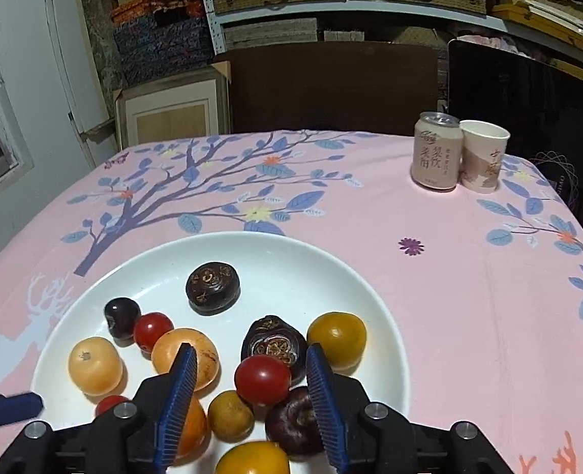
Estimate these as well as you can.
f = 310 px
From where the camera is, is the spot at [491, 415] the more distant one compared to the spot at [318, 147]? True or false?
False
Between the spot at [124, 447] and the spot at [291, 468], which is further from where the shot was taken?
Looks like the spot at [291, 468].
Estimate the true distance between the spot at [318, 147] and the spot at [117, 104]. Answer in inches.
It's about 53.0 inches.
From the viewpoint of this shot, is the spot at [94, 314] under 4 inches away? True or false?
False
I need to know which of the spot at [117, 104] and the spot at [217, 248] is farther from the camera.
It would be the spot at [117, 104].
